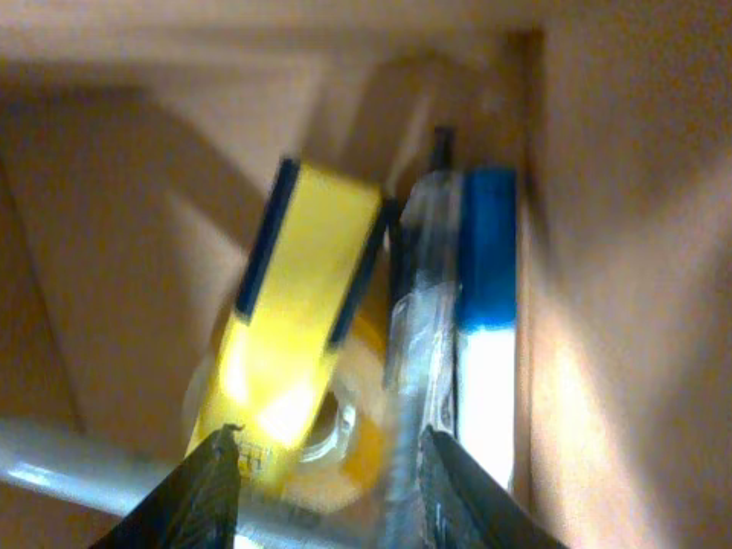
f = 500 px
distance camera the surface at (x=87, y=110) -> 11.3 centimeters
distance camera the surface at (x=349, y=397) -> 12.3 centimeters
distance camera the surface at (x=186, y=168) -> 11.9 centimeters
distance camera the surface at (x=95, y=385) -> 13.3 centimeters
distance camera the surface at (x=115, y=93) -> 11.2 centimeters
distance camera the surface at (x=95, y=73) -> 10.2 centimeters
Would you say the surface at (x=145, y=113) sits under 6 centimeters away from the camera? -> No
